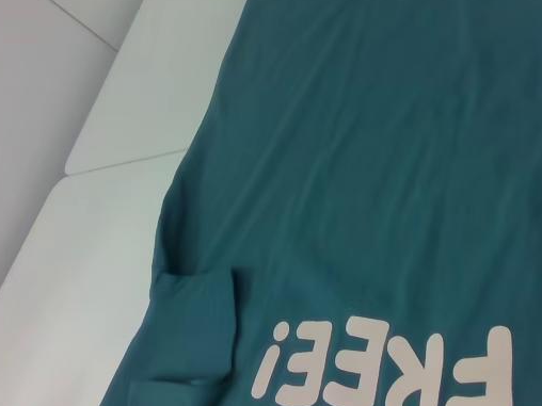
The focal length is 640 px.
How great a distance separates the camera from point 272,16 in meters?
0.664

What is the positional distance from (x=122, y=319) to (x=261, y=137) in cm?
20.2

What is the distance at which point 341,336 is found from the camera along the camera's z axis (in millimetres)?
388

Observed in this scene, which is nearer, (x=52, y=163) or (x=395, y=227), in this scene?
(x=395, y=227)

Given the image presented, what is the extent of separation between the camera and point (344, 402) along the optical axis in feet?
1.188

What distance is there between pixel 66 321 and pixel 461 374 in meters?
0.440

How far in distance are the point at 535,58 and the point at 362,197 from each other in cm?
13.6

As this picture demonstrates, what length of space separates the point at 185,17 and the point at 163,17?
6.9 cm

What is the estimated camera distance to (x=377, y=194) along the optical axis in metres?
0.425

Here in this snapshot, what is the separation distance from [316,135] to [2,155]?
542mm

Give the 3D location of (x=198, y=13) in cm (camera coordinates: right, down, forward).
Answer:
(-9.0, -23.9, 81.5)

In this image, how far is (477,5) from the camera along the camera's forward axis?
453mm

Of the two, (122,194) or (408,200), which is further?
(122,194)

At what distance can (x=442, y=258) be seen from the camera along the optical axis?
364 millimetres

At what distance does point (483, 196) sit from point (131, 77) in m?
0.611

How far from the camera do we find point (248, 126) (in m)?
0.587

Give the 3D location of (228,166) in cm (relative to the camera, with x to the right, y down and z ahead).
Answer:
(-3.7, -3.2, 57.4)

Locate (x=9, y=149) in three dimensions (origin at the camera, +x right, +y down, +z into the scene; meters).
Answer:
(-0.354, -0.072, 0.886)

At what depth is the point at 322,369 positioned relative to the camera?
386 millimetres

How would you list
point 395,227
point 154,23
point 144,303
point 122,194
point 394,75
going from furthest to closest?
point 154,23
point 122,194
point 144,303
point 394,75
point 395,227

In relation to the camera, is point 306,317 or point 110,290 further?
point 110,290

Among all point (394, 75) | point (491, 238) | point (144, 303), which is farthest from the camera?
point (144, 303)

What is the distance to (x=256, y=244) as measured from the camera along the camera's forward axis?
1.608 ft
